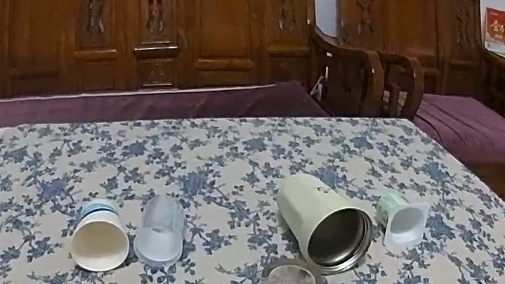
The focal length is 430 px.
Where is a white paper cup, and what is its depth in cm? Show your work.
Position in the image: (99, 244)
Endpoints: (73, 235), (127, 235)
Size in pixels = 127 - 73 = 54 px
True size ~ 6.5 cm
Depth = focal length * true size / size in pixels = 430 * 6.5 / 54 = 51.8 cm
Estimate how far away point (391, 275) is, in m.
0.50
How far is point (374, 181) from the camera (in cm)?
71.6
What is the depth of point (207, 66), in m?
1.55
